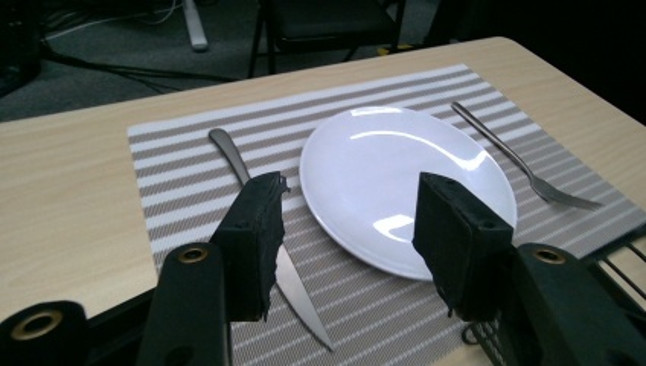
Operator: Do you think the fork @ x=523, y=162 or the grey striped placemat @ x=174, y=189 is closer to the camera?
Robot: the grey striped placemat
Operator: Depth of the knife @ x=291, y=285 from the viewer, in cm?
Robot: 24.7 cm
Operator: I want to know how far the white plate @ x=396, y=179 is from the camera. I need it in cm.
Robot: 32.0 cm
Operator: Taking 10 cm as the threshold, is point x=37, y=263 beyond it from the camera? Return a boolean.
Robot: true
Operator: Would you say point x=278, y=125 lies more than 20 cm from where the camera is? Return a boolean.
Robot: true
